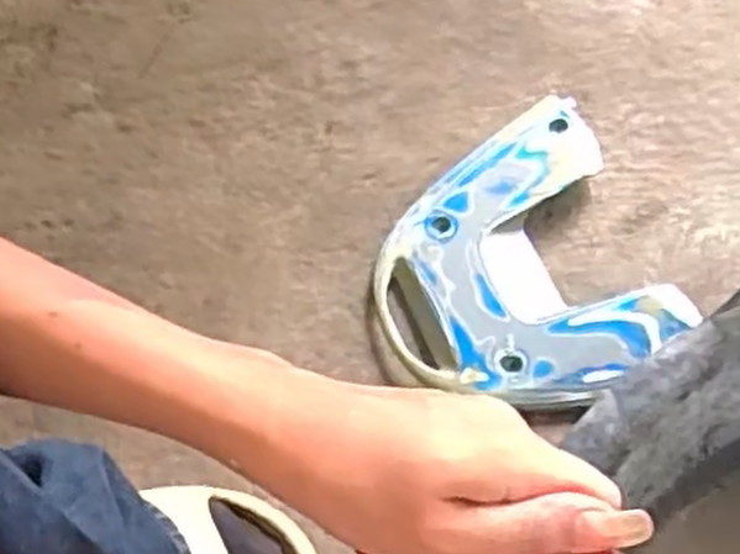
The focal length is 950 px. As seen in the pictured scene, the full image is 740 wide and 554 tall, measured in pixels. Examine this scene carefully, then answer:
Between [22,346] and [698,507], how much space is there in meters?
0.345

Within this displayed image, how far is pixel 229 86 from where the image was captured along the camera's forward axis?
26.30 inches

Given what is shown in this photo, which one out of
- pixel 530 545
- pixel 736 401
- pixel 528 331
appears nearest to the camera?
pixel 530 545

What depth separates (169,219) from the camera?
2.086ft

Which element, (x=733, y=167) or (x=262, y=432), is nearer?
(x=262, y=432)

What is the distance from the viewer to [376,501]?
32.6 centimetres

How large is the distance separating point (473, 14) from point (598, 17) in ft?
0.293

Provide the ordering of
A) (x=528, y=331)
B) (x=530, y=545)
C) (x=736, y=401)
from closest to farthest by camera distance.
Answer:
1. (x=530, y=545)
2. (x=736, y=401)
3. (x=528, y=331)

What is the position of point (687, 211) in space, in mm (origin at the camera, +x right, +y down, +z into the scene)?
(207, -43, 627)

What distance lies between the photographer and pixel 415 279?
598 millimetres

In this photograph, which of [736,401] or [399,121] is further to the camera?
[399,121]

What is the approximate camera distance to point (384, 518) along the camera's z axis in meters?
0.326

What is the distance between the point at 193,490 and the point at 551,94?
0.350 m

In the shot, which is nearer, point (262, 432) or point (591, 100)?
point (262, 432)

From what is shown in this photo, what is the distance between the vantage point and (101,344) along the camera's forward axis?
32.7 centimetres

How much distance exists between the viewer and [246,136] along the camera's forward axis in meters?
0.656

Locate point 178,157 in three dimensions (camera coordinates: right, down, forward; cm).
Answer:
(-13.3, -8.3, 65.5)

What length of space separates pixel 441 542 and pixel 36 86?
0.490m

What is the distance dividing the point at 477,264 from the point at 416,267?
0.038m

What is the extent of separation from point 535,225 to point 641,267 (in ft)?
0.234

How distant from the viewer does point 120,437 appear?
58.2cm

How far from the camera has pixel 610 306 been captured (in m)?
0.577

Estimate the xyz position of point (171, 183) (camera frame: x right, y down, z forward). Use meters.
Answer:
(-0.135, -0.064, 0.641)
